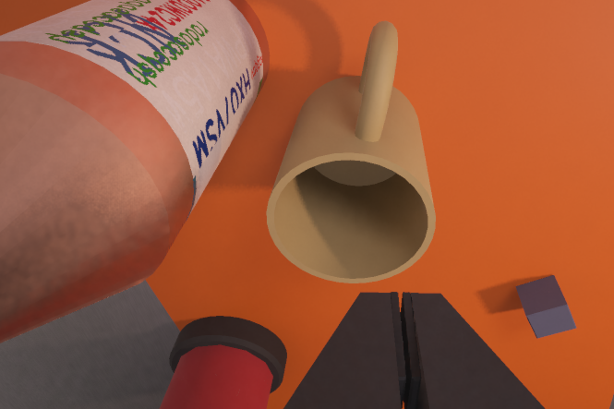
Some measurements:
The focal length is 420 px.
Counting only the direction the gripper points, the block is ahead of the jaw tips by 5 inches.
Compared with the jaws, the mug is off to the left.
Depth-wise, along the approach, the mug lies in front of the fingers by 5 inches.
Comparing distances from the fingertips to the bottle and to the spot at 319,19, the shorter one belongs to the bottle.
Laterally, the block lies away from the gripper tips by 4 inches right.
The separation between the fingertips and the spot at 304,8 measures 6 inches.
